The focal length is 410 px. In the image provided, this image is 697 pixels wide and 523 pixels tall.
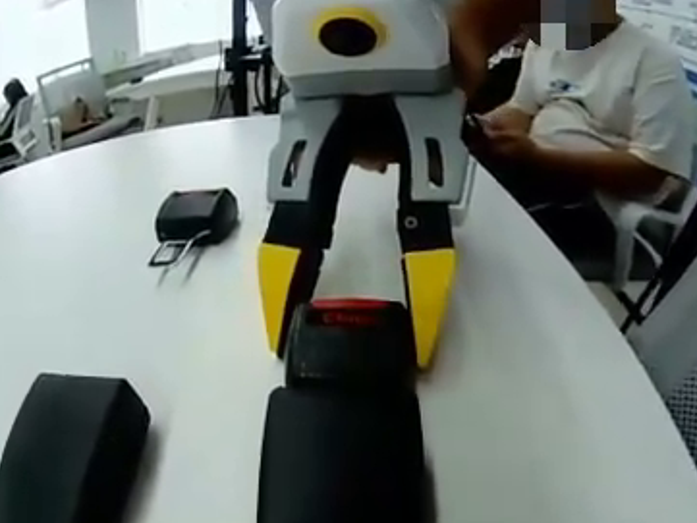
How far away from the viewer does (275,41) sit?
0.165 m

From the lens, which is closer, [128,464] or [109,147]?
[128,464]

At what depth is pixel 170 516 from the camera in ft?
0.359

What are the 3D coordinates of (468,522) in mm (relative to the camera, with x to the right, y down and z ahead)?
(43, 86, 113)

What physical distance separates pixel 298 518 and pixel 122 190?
38.0 centimetres

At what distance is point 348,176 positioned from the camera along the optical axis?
0.372 m

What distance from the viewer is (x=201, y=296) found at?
0.215 m

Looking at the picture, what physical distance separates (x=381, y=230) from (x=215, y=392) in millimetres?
167

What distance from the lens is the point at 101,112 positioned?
2.222 m

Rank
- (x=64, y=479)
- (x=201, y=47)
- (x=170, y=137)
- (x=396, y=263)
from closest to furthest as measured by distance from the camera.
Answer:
(x=64, y=479) < (x=396, y=263) < (x=170, y=137) < (x=201, y=47)

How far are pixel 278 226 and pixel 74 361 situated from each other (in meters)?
0.125

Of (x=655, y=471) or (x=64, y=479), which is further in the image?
(x=655, y=471)

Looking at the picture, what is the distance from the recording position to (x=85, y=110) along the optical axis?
6.928 ft

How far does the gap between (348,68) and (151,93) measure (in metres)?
1.992

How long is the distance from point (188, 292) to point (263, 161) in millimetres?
229

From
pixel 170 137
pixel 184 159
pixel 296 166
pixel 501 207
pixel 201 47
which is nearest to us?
pixel 296 166

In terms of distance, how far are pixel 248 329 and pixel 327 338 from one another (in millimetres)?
61

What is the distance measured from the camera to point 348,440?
0.107 meters

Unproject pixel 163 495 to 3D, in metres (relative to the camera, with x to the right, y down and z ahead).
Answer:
(-0.067, 0.080, 0.116)

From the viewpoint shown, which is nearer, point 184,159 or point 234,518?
point 234,518

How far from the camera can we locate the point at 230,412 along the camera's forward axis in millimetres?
150

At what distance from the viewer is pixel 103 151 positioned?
20.54 inches

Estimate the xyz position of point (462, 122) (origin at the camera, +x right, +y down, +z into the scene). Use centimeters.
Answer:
(5.4, -6.9, 18.4)
